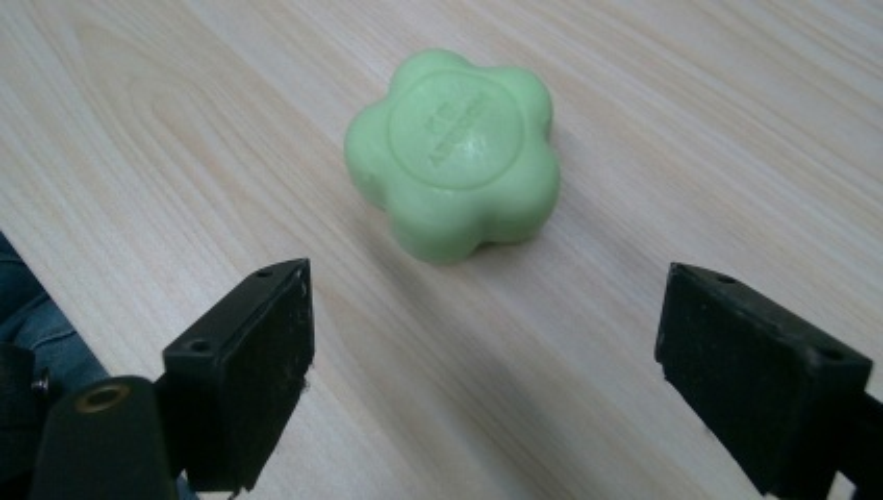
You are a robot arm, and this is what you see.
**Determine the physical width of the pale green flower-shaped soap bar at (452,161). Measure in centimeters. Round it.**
About 6 centimetres, judging by the image.

